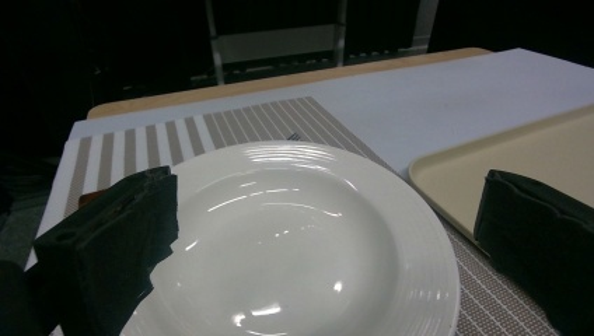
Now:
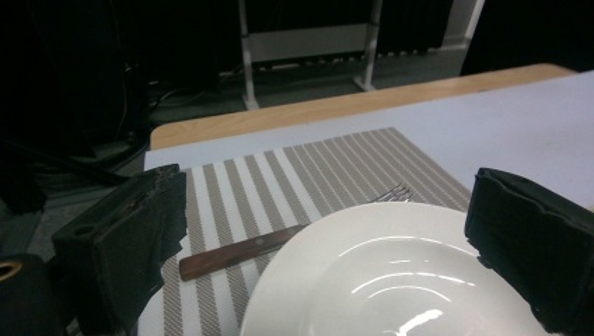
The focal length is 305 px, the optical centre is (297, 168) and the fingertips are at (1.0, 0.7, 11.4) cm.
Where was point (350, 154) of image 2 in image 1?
[263, 117]
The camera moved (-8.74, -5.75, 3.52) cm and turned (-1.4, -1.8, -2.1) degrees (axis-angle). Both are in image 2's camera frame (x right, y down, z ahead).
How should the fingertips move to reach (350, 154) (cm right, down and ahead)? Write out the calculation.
Match in image 1: (263, 117)
Lens distortion: small
Without the rotation = (263, 117) rotated by (1.4, 1.8, 2.1) degrees = (275, 108)
Shift in x = 275 − 350 = -75 px
Pixels from centre = 275 − 297 = -22 px
Depth = (focal length × move right − pixels from centre × move ahead) ÷ shift = (305 × (-8.74) − (-22) × 3.52) ÷ (-75) = (-2665.7 − (-77.44)) ÷ (-75) = -2588.26 ÷ (-75) = 34.5 cm
Right of the camera = (x − centre x) × depth ÷ focal length = (350 − 297) × 34.5 ÷ 305 = 6.0 cm
Down from the camera = (y − centre y) × depth ÷ focal length = (154 − 168) × 34.5 ÷ 305 = -1.6 cm
From the fingertips = (right, down, depth) − fingertips = (6.0, -1.6, 34.5) − (1.0, 0.7, 11.4) = (5.0, -2.3, 23.1) cm
Between the fingers? no
